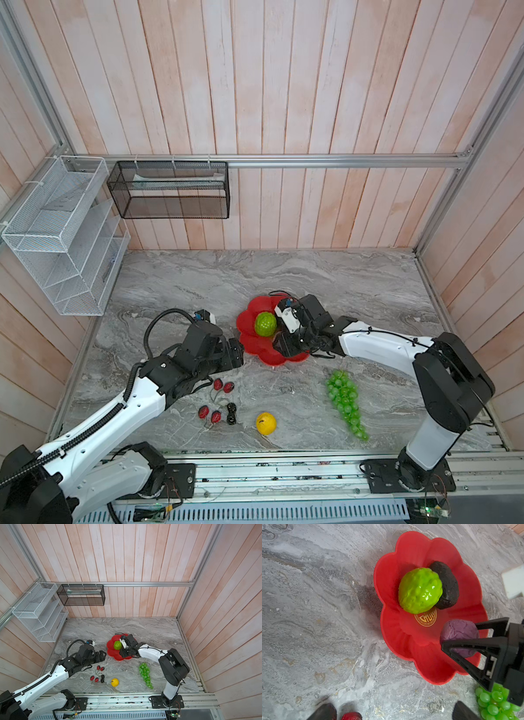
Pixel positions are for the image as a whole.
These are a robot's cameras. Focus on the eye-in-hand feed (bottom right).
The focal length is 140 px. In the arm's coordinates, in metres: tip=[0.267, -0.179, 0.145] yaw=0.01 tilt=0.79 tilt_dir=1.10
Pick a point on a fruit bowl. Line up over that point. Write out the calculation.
Fruit bowl: at (414, 550)
Where the gripper would land: (352, 685)
Offset right in the image ≈ 0.094 m
Offset up in the image ≈ 0.221 m
Image right, in the arm's axes = (cos(yaw), sin(yaw)) = (cos(0.01), sin(0.01)) = (1.000, 0.010)
Image up, in the arm's axes = (-sin(yaw), cos(yaw)) = (-0.010, 1.000)
Move = offset right · image right + offset up · image up = 0.094 · (1.000, 0.010) + 0.221 · (-0.010, 1.000) = (0.092, 0.222) m
Goal = tip + move = (0.267, -0.179) + (0.092, 0.222) = (0.359, 0.043) m
Length of the move = √(0.092² + 0.222²) = 0.240 m
Lined up before the move (within 0.02 m)? 0.240 ≥ 0.02, so no
